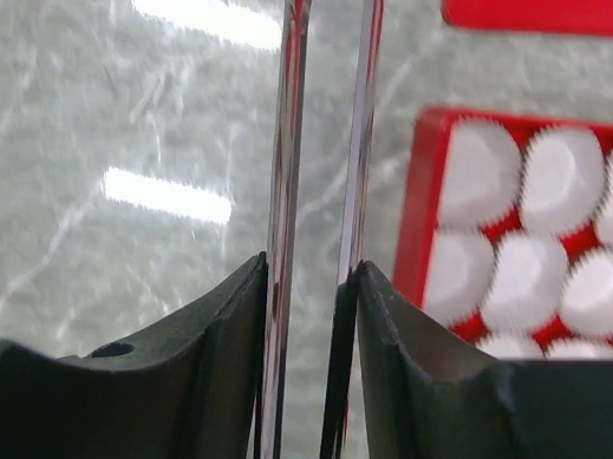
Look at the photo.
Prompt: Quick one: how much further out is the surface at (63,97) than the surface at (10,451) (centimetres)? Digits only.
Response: 26.4

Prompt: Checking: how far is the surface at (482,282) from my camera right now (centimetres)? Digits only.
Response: 33.7

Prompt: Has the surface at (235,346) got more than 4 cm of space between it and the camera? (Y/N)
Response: Y.

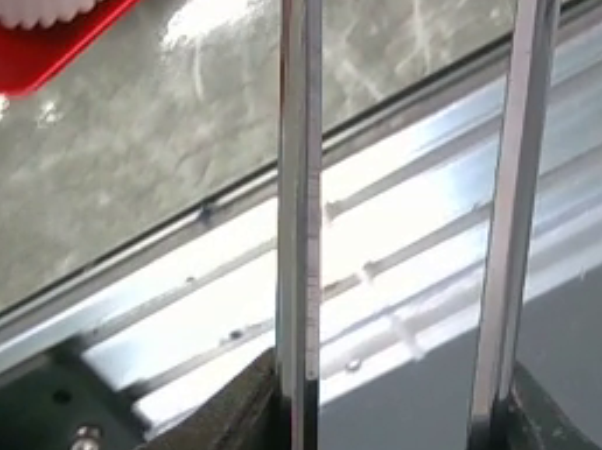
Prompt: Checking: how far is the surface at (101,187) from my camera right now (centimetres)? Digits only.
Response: 31.6

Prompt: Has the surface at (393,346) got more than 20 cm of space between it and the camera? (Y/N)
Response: Y.

